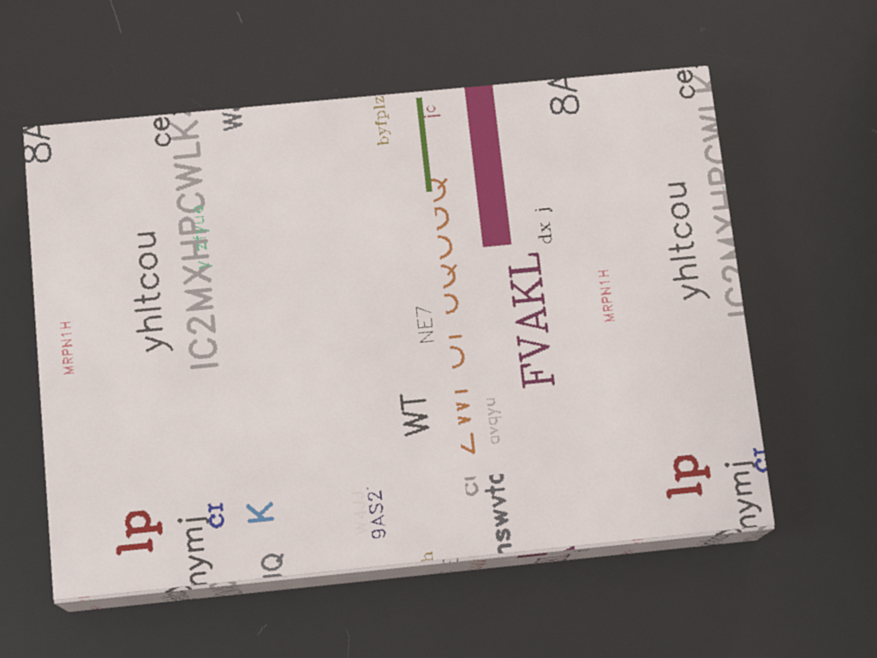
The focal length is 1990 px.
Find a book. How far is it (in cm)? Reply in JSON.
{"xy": [389, 337], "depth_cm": 59.5}
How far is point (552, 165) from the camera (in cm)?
60.9
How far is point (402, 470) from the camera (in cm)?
58.7
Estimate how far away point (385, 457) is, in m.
0.59
